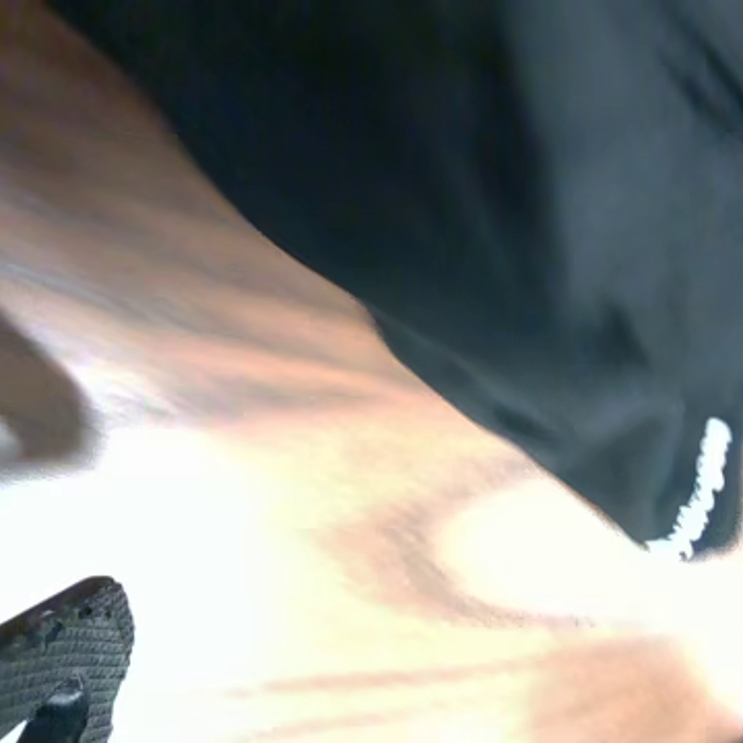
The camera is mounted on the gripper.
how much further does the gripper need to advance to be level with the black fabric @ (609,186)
0.102 m
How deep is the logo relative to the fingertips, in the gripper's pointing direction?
0.137 m
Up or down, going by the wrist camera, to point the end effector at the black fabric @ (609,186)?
up
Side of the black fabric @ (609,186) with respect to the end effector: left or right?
right
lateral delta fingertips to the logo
right 0.098 m
